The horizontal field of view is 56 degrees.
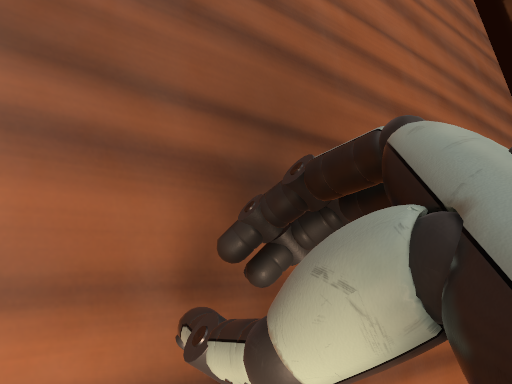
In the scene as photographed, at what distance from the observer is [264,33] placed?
0.920ft

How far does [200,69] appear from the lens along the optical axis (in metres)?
0.230

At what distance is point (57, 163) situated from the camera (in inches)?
6.38

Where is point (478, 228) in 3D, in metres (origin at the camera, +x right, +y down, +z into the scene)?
(0.033, 0.005, 0.070)

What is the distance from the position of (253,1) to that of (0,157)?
0.187 metres

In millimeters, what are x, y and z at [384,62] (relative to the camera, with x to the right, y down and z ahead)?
(105, -106, 390)

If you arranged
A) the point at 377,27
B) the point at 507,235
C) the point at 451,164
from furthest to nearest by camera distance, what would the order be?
the point at 377,27
the point at 451,164
the point at 507,235

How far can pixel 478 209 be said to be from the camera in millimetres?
73

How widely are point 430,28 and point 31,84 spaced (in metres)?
0.456

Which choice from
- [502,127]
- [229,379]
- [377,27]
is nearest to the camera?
[229,379]

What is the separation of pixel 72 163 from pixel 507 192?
0.455 feet

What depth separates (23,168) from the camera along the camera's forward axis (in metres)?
0.153

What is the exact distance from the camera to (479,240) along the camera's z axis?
6.8 centimetres

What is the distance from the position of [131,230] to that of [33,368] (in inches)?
2.17

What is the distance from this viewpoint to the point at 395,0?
464 mm

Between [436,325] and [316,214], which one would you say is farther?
[316,214]

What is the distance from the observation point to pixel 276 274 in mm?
164

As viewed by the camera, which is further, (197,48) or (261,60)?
(261,60)

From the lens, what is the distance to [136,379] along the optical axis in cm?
15.4

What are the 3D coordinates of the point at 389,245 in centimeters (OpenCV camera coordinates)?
(2.1, 0.9, 7.7)

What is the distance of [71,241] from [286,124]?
0.143 m

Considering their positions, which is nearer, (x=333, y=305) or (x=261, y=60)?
(x=333, y=305)
